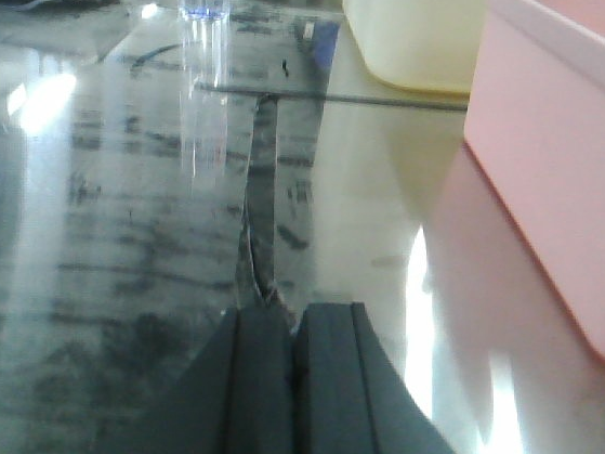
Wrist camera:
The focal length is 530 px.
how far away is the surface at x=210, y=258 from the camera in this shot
24 cm

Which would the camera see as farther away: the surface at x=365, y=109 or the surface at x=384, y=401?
the surface at x=365, y=109

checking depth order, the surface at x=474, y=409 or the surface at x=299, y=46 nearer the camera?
the surface at x=474, y=409

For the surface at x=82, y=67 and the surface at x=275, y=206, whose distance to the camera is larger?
the surface at x=82, y=67

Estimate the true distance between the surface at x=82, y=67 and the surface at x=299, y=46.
23 cm

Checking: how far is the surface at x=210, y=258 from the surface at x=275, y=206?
6 cm

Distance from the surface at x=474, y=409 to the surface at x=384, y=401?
12 cm

